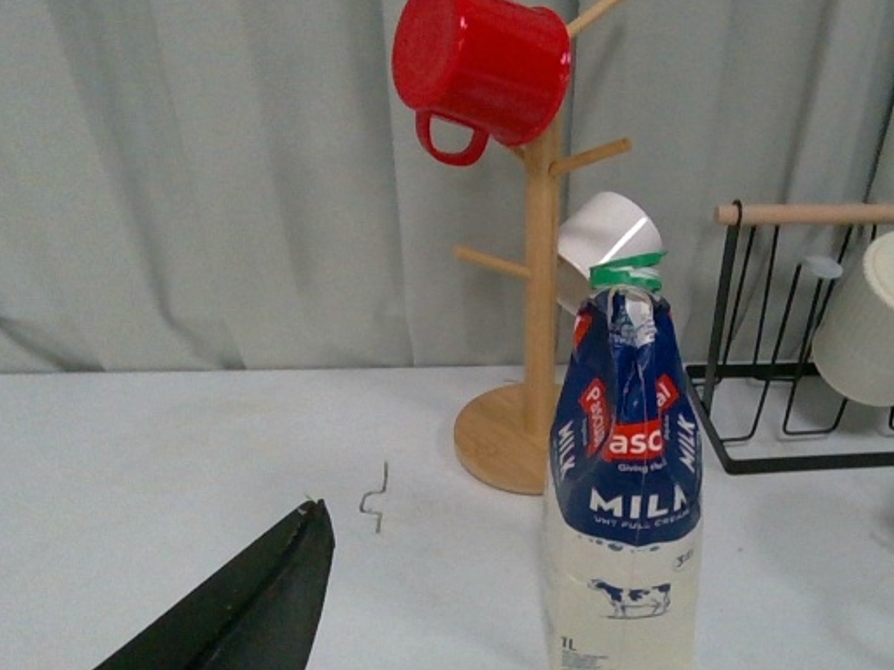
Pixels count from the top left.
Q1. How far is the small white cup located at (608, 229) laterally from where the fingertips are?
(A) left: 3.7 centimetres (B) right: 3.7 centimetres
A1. B

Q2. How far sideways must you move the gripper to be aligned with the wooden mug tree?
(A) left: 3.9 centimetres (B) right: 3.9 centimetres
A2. A

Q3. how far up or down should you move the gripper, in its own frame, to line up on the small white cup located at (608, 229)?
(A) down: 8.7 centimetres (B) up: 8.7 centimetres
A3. A

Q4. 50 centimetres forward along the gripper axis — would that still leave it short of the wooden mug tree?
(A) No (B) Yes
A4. A

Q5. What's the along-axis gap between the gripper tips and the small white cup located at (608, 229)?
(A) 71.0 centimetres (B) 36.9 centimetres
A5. B

